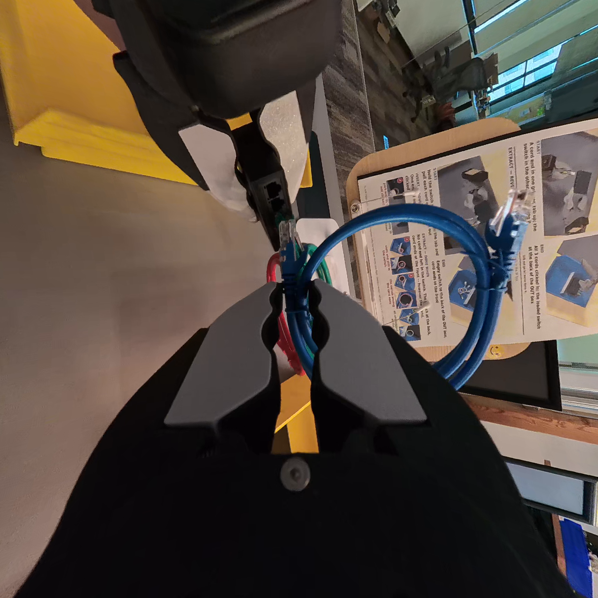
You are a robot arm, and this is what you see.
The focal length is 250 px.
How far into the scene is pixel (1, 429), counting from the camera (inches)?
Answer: 8.1 in
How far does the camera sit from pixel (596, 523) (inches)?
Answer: 26.6 in
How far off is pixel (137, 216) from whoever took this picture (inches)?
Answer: 11.4 in
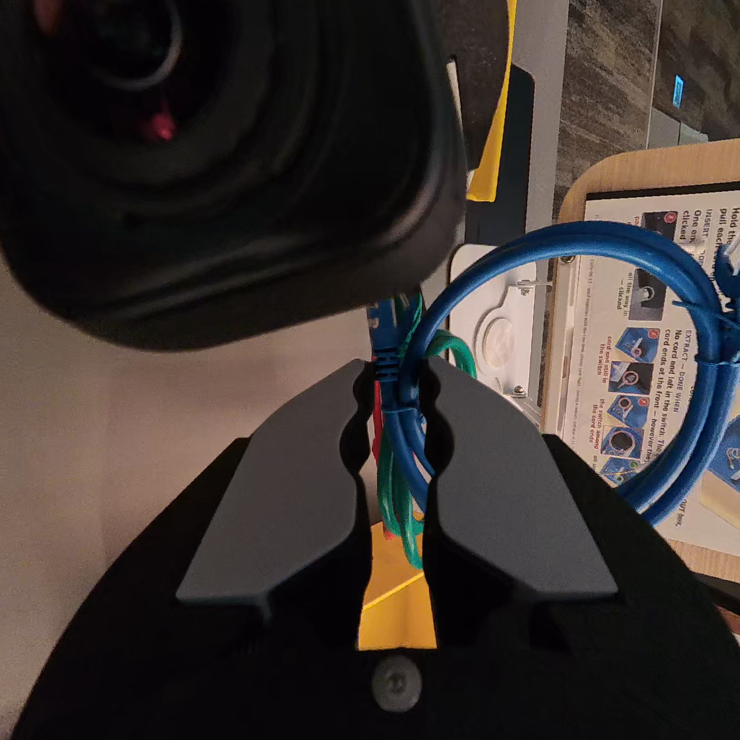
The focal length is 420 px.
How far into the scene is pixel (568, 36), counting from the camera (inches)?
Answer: 68.1 in
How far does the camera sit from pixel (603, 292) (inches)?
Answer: 13.3 in
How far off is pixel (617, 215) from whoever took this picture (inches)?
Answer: 12.8 in
